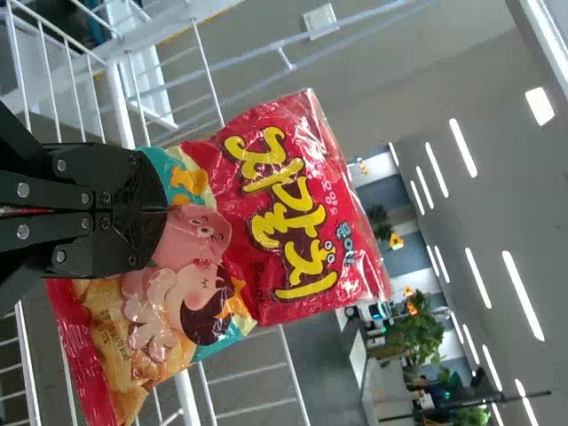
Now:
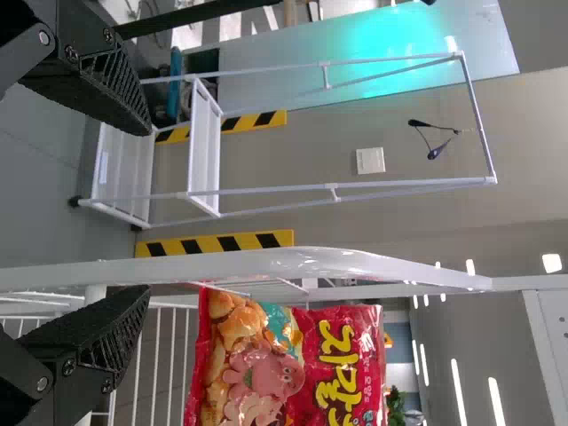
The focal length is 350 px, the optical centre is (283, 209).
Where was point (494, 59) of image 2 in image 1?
out of view
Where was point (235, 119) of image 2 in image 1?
hidden
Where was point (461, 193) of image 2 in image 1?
[424, 26]
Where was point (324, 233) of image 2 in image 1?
hidden
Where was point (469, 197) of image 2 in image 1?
[433, 28]
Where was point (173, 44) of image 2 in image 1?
out of view
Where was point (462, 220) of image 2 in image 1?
[431, 54]
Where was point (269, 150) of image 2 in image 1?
[211, 44]
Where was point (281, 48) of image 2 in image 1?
out of view
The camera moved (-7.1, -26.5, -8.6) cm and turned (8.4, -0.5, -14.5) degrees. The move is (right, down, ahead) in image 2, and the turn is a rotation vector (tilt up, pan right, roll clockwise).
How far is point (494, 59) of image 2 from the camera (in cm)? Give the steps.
In image 1: out of view, so can't triangulate
Depth ≈ 159.7 cm
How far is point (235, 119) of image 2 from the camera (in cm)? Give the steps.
In image 1: hidden, so can't triangulate
Depth ≈ 180.8 cm
